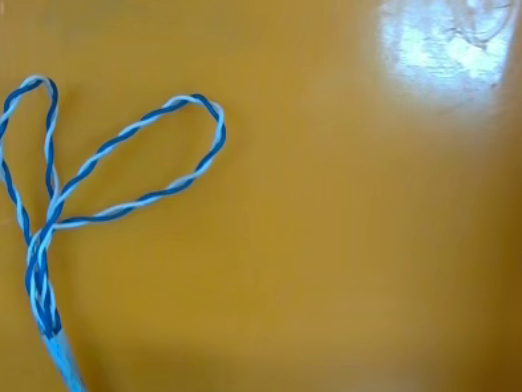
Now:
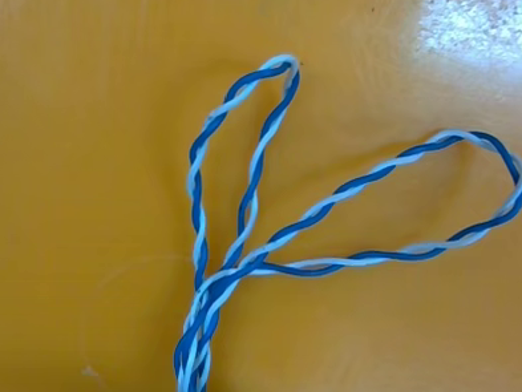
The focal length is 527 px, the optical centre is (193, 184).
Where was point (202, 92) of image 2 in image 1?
[37, 104]
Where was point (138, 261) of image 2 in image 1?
[8, 224]
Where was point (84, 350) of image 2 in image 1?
out of view
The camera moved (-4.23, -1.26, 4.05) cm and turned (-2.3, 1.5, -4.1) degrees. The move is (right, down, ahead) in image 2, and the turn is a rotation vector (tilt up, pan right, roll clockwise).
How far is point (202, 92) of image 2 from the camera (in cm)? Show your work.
In image 1: (37, 104)
Lens distortion: small
Corrected for the turn = (37, 104) rotated by (2.3, -1.5, 4.1) degrees = (28, 70)
Disparity in x = 28 - 202 = -174 px
Pixels from centre = 28 - 193 = -165 px
Depth = (focal length * move right - pixels from centre * move ahead) / disparity = (527 * (-4.23) - (-165) * 4.05) / (-174) = (-2229.21 - (-668.25)) / (-174) = -1560.96 / (-174) = 9.0 cm
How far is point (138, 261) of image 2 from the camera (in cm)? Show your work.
In image 1: (8, 224)
Lens distortion: small
Corrected for the turn = (8, 224) rotated by (2.3, -1.5, 4.1) degrees = (-9, 189)
Disparity in x = -9 - 138 = -147 px
Pixels from centre = -9 - 193 = -202 px
Depth = (focal length * move right - pixels from centre * move ahead) / disparity = (527 * (-4.23) - (-202) * 4.05) / (-147) = (-2229.21 - (-818.1)) / (-147) = -1411.11 / (-147) = 9.6 cm
